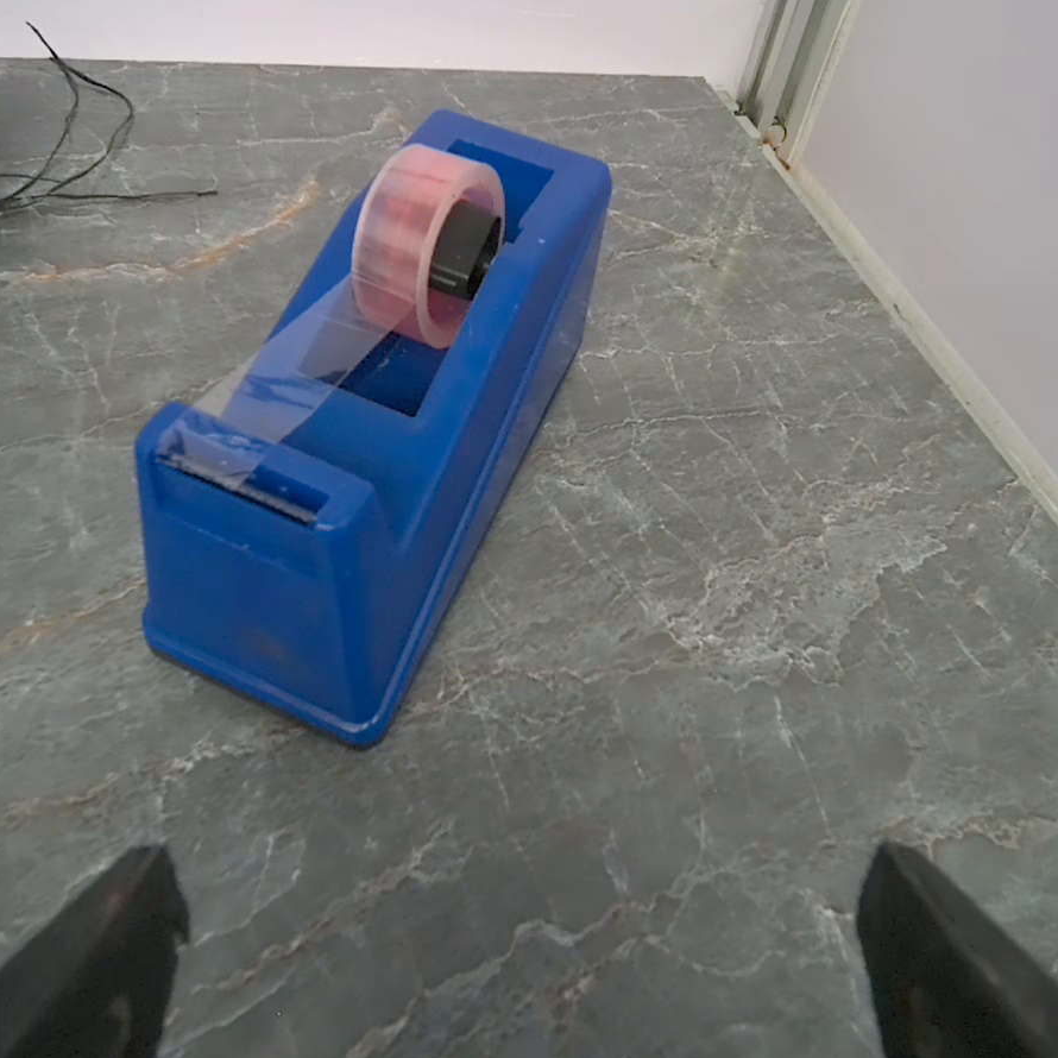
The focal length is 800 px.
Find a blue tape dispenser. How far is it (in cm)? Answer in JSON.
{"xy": [369, 420], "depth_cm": 17.4}
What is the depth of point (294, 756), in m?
0.178
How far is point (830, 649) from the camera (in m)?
0.213
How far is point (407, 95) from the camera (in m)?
0.406
